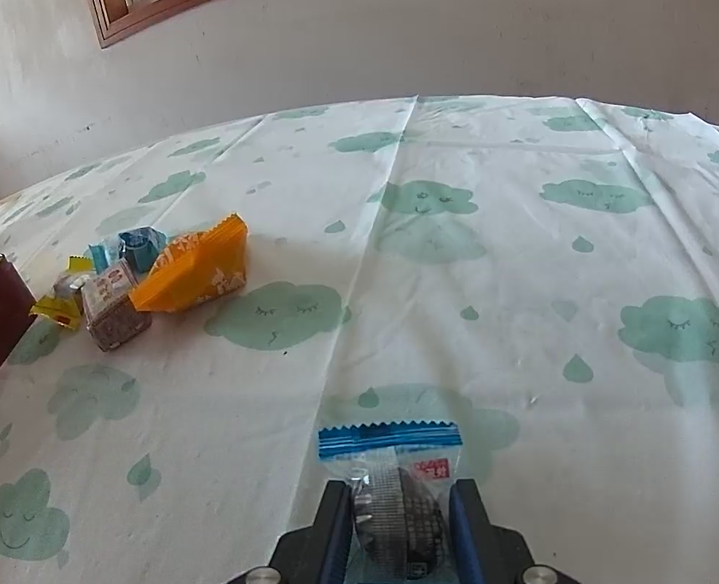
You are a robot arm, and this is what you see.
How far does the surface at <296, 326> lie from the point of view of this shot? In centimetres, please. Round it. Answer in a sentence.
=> I'd say 19 centimeters.
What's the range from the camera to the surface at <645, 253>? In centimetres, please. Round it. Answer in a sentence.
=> It's roughly 20 centimeters from the lens.
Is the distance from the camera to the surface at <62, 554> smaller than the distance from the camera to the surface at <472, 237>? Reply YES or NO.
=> YES
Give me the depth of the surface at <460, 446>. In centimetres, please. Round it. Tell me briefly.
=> Somewhere near 12 centimeters.
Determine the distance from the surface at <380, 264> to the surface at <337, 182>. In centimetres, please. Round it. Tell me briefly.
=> Around 11 centimeters.
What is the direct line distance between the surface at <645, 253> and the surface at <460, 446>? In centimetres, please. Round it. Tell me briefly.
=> roughly 15 centimeters
